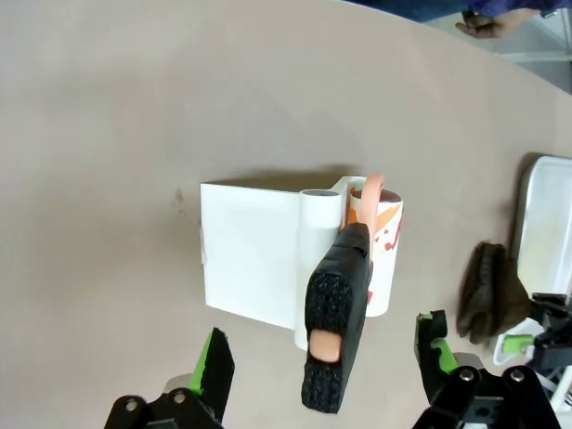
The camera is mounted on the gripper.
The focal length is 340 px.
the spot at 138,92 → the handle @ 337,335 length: 8.1 in
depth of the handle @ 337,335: 5.3 in
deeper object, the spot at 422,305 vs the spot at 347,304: the spot at 422,305
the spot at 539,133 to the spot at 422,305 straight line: 13.3 in
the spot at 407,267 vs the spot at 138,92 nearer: the spot at 138,92
